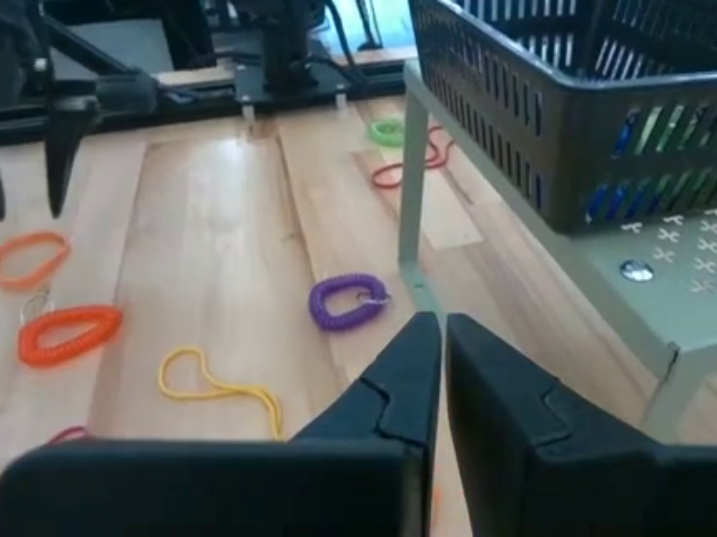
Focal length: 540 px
> In the wrist camera image, does the orange coil seen at x=42, y=356 need to be moved right or left to be at the purple coil seen at x=360, y=281?
right
> Compared with 10 centimeters, is the purple coil seen at x=360, y=281 wider?
no
